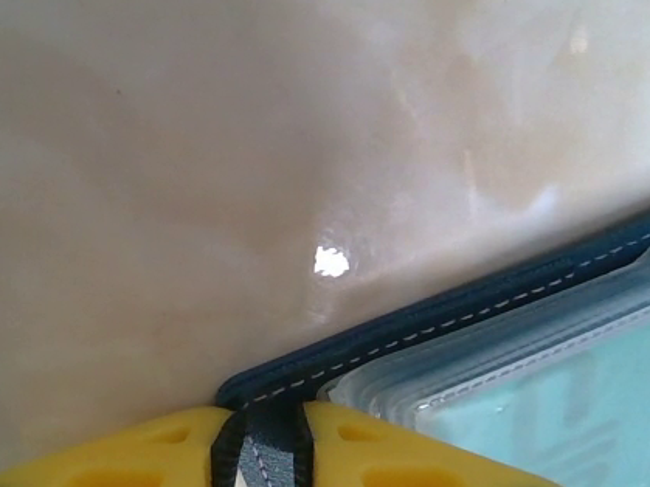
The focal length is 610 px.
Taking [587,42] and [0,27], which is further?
[587,42]

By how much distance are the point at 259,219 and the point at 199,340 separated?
0.78 inches

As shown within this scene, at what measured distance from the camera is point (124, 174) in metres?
0.066

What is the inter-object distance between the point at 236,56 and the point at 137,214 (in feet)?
0.071

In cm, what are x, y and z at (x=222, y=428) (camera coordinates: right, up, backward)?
(-1.4, -2.5, -8.3)

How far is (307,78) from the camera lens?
0.224ft

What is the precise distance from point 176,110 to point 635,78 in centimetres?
6.4

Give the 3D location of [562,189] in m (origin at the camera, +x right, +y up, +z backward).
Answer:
(0.035, 0.008, -0.094)

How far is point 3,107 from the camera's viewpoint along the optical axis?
0.057m

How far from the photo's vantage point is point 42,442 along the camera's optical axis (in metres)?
0.082

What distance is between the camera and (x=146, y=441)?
76 mm

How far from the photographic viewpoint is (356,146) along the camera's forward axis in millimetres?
76

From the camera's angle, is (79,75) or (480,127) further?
(480,127)

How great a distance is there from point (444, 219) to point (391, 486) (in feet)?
0.118

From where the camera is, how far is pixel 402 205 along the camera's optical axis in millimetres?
84

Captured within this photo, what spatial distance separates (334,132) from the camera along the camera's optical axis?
0.241 ft

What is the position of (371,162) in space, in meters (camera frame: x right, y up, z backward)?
(0.006, 0.010, -0.078)

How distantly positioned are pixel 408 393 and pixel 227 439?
2.6 cm

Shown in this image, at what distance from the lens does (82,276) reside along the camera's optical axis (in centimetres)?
7.1

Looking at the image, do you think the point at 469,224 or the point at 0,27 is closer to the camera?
the point at 0,27
